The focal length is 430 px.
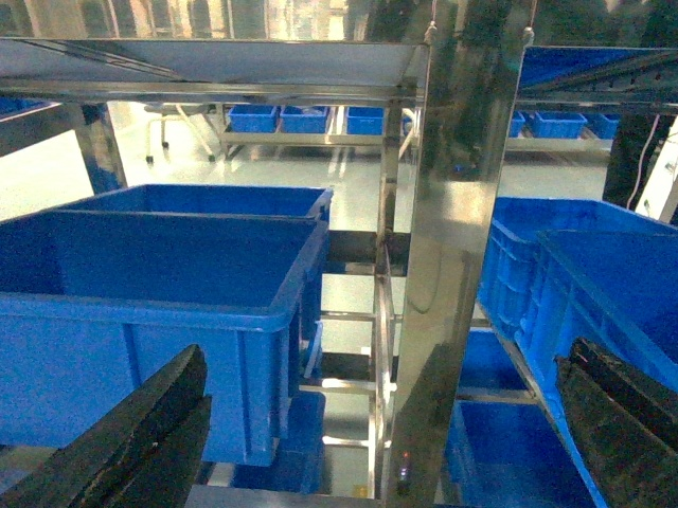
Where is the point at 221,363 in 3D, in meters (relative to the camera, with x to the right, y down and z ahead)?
(-0.108, 0.086, 0.366)

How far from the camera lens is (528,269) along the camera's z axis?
602 millimetres

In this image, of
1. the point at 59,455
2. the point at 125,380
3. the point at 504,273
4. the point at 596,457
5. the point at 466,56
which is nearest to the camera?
the point at 59,455

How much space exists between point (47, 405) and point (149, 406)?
1.395ft

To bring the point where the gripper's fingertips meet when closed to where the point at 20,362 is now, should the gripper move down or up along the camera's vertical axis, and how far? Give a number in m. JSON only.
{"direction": "down", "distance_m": 0.067}

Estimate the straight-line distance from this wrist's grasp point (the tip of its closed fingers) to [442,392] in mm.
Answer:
180

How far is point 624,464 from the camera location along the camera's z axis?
0.274 ft

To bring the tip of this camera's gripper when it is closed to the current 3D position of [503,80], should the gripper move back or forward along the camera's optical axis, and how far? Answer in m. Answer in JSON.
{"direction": "forward", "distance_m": 0.075}

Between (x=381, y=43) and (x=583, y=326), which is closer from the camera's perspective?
(x=381, y=43)

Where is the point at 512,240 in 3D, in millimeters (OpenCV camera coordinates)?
(240, -33, 627)

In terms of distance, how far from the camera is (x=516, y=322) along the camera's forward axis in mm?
631

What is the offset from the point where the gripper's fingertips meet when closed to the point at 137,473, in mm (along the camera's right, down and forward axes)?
(-44, 13, -29)

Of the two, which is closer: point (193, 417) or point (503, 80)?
point (193, 417)

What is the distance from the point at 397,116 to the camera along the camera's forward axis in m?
0.88

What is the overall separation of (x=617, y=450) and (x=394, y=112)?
2.798ft

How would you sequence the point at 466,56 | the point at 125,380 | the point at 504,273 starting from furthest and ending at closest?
the point at 504,273, the point at 125,380, the point at 466,56

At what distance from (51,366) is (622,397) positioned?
0.44 meters

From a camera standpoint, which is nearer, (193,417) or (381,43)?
(193,417)

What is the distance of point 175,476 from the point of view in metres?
0.09

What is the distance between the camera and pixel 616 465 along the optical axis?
0.280 feet

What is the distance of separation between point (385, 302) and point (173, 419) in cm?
69.6

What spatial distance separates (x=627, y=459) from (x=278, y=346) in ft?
1.04

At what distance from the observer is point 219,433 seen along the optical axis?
15.64 inches

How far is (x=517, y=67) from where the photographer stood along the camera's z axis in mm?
172

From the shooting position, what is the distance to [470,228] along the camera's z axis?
0.686 ft

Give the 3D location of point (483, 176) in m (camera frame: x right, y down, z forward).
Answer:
(0.062, -0.040, 0.196)

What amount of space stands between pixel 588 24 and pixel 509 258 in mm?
508
